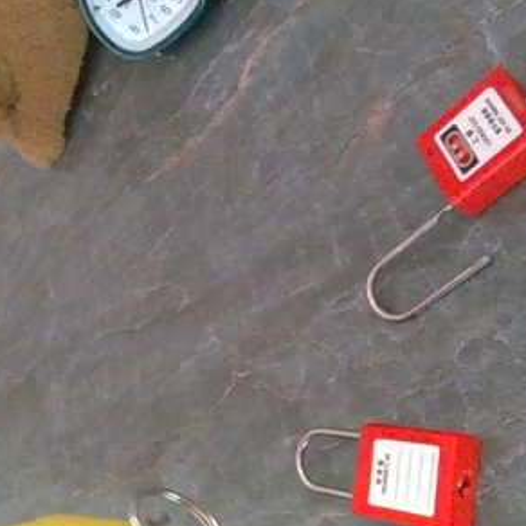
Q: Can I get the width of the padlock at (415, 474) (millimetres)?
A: 38
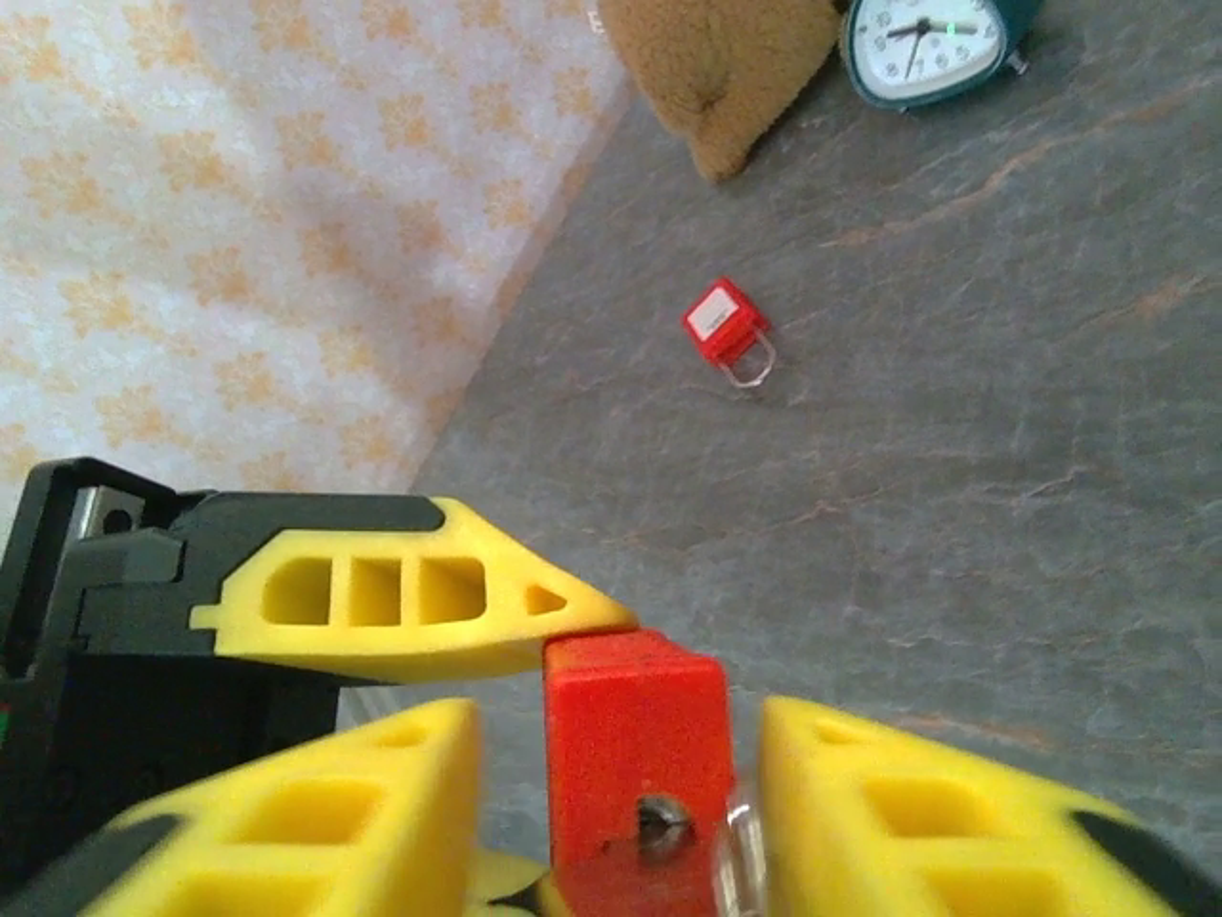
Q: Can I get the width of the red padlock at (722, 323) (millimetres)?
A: 39
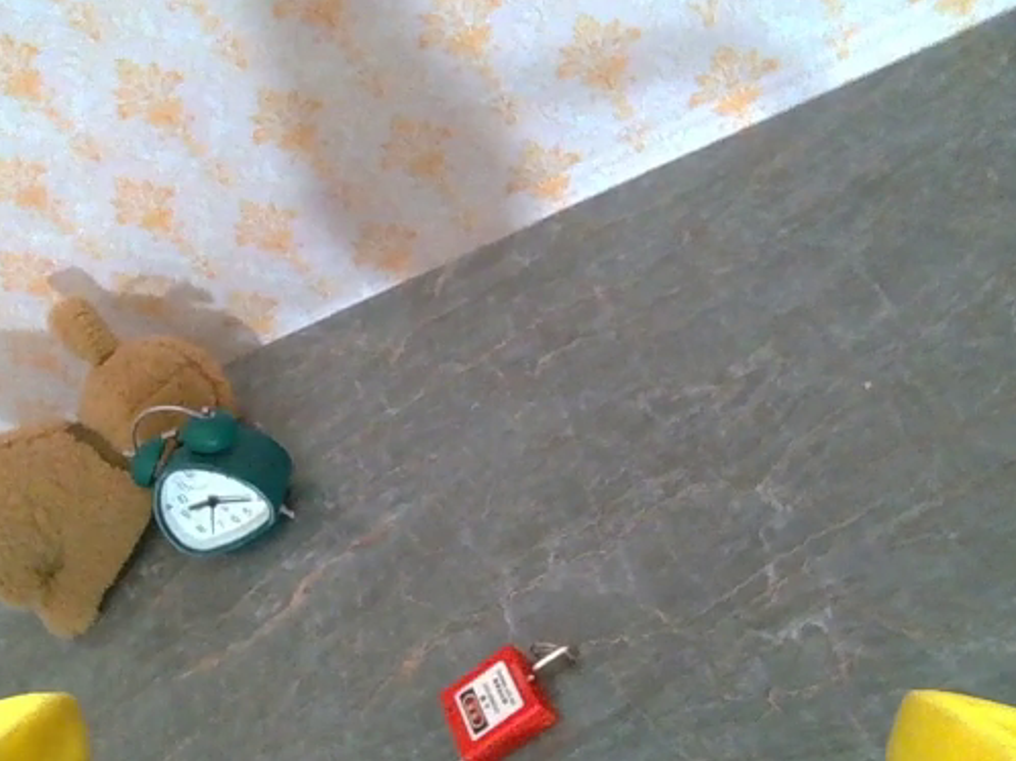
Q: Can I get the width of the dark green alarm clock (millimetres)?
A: 102
